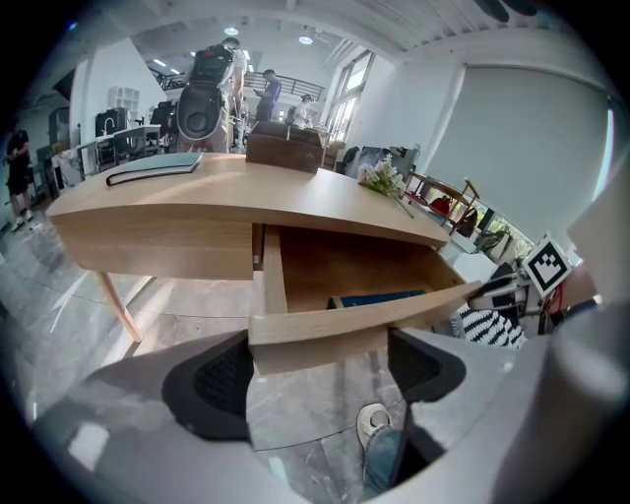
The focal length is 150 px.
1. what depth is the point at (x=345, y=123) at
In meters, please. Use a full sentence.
The range from the camera to the point at (x=345, y=123) is 3.385 m.
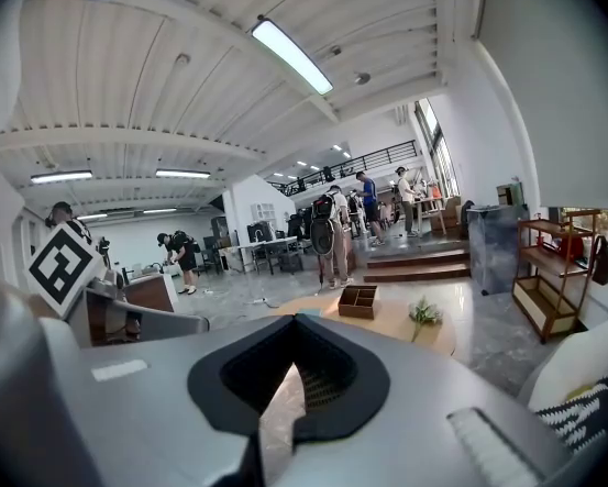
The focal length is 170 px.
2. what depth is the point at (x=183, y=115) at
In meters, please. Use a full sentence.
The range from the camera to the point at (x=183, y=115) is 1.574 m.
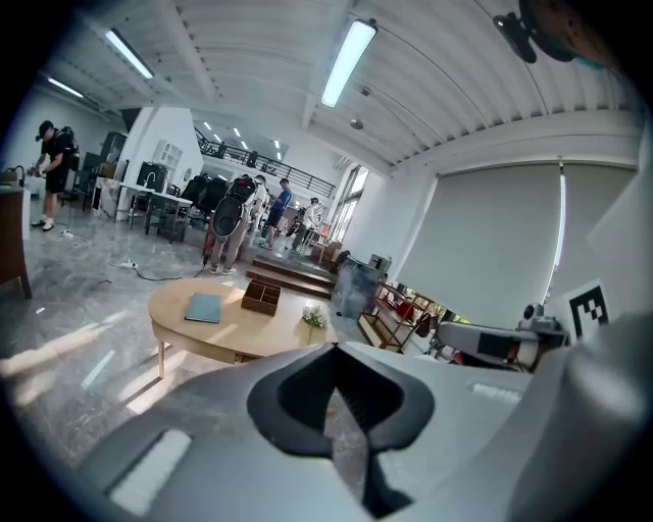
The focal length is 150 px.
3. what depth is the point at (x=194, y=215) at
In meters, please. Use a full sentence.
The range from the camera to the point at (x=194, y=215) is 2.761 m.
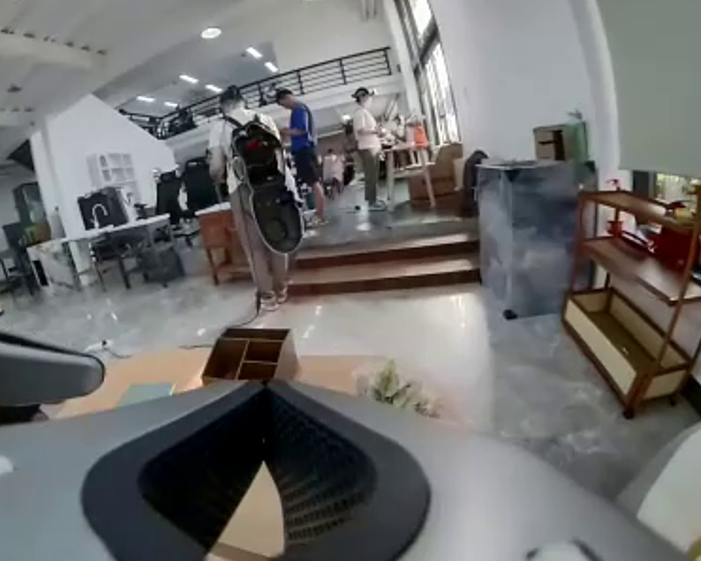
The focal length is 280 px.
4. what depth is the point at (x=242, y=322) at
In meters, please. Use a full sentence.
The range from the camera to the point at (x=242, y=322) is 1.866 m.
